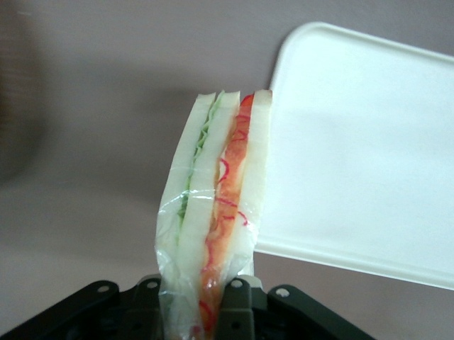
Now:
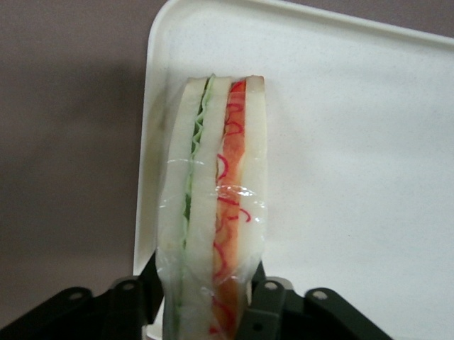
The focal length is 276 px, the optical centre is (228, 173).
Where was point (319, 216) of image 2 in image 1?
[368, 169]
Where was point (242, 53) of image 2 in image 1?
[336, 62]
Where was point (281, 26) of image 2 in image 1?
[361, 47]
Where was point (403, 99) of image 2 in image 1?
[432, 96]
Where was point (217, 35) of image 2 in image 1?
[323, 50]
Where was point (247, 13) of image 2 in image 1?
[343, 38]
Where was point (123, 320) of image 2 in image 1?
on the gripper
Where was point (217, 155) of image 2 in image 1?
moved
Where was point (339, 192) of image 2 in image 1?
[383, 154]
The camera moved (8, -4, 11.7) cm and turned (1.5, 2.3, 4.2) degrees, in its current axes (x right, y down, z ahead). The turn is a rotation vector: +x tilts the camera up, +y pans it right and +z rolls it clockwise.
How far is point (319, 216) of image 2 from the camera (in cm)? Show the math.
In image 1: (368, 169)
Lens distortion: small
Corrected for the turn = (368, 169) rotated by (-1.5, -2.3, -4.2) degrees = (354, 167)
Disparity in y = 167 - 216 = -49 px
Pixels from centre = 167 - 173 = -6 px
Depth = (focal length × move down - pixels from centre × move ahead) / disparity = (276 × (-4) - (-6) × 11.7) / (-49) = (-1104 - (-70.2)) / (-49) = -1033.8 / (-49) = 21.1 cm
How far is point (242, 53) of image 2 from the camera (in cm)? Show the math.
In image 1: (336, 62)
Lens distortion: small
Corrected for the turn = (336, 62) rotated by (-1.5, -2.3, -4.2) degrees = (314, 65)
Disparity in x = 314 - 242 = 72 px
Pixels from centre = 314 - 228 = 86 px
Depth = (focal length × move right - pixels from centre × move ahead) / disparity = (276 × 8 - 86 × 11.7) / 72 = (2208 - 1006.2) / 72 = 1201.8 / 72 = 16.7 cm
